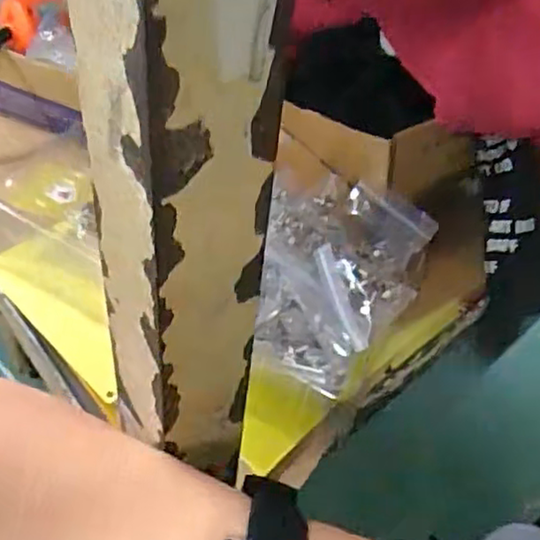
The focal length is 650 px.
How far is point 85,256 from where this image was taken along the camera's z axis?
44.9 cm

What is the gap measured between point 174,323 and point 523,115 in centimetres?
32.9

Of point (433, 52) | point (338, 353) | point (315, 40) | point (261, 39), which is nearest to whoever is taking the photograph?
point (261, 39)

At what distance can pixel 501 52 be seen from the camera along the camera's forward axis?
1.408 feet

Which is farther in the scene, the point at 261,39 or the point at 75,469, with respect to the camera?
the point at 75,469

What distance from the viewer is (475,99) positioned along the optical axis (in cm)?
43.2

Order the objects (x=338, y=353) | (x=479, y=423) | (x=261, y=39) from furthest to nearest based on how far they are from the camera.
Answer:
1. (x=479, y=423)
2. (x=338, y=353)
3. (x=261, y=39)

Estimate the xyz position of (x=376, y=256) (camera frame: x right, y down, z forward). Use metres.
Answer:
(0.072, -0.011, 0.453)

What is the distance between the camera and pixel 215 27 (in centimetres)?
12.9

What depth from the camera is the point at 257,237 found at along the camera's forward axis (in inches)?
7.74

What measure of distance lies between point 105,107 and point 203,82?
3.1 cm

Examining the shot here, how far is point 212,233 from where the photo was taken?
0.18 m

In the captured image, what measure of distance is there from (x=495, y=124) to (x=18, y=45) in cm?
37.1

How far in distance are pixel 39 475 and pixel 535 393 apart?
2.509ft

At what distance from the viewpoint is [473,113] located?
0.44m

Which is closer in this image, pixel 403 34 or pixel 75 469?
pixel 75 469

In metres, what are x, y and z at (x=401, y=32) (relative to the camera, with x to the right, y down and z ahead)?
(0.092, -0.166, 0.440)

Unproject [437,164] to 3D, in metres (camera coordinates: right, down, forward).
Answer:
(0.118, -0.076, 0.466)

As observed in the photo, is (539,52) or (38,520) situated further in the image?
(539,52)

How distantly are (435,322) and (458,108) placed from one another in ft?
0.49

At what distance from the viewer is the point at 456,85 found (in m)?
0.43

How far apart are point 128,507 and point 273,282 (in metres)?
0.18

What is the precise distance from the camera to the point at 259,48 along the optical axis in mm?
139
